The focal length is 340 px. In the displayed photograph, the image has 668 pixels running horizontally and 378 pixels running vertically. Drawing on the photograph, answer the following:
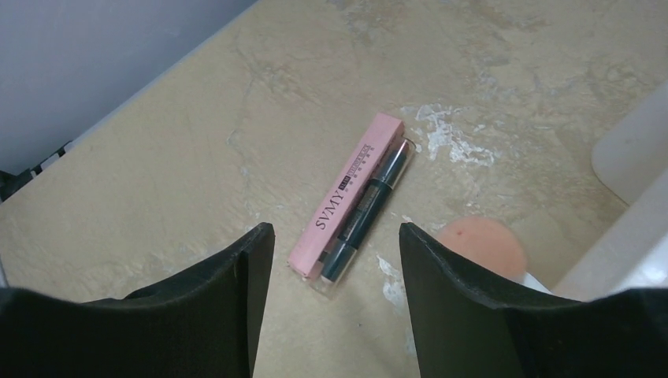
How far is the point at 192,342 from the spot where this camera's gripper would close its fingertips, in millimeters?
88

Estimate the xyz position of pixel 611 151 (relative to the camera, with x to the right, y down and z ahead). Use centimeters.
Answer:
(18.0, -2.9, 22.5)

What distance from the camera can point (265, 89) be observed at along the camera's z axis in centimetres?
29.8

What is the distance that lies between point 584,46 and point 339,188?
21.0 centimetres

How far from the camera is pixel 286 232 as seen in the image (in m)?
0.255

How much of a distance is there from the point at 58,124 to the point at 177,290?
37.6 cm

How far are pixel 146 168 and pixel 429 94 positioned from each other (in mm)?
249

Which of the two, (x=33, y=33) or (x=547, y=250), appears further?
(x=33, y=33)

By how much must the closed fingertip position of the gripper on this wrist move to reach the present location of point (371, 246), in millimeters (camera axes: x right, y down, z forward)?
(23, 21, 90)

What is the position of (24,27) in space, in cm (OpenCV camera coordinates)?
(-25.4, -13.5, 27.3)

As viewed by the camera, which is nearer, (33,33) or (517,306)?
(517,306)

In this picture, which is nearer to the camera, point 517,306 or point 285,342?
point 517,306

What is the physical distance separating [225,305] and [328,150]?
193mm

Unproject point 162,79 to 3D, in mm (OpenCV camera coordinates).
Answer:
(-171, -111, 327)

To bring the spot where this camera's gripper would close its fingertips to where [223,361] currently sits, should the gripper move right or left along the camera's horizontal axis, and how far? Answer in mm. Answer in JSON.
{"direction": "left", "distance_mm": 28}

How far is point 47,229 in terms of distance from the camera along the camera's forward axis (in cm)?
30.3

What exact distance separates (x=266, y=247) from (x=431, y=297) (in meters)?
0.064

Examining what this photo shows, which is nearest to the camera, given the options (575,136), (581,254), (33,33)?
(581,254)

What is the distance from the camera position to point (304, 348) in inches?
9.00

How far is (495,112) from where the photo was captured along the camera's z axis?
249 mm

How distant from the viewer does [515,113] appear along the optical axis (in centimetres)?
24.6

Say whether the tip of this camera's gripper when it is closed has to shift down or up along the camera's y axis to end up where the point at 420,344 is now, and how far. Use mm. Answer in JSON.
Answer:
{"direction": "down", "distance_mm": 34}

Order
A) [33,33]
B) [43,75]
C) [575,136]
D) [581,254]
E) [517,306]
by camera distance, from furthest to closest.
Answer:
[43,75] → [33,33] → [575,136] → [581,254] → [517,306]

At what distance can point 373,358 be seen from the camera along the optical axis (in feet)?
0.715

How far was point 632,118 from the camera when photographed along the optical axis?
0.748 feet

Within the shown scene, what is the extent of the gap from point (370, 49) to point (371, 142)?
3.75 inches

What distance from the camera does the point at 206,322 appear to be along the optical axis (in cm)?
7.4
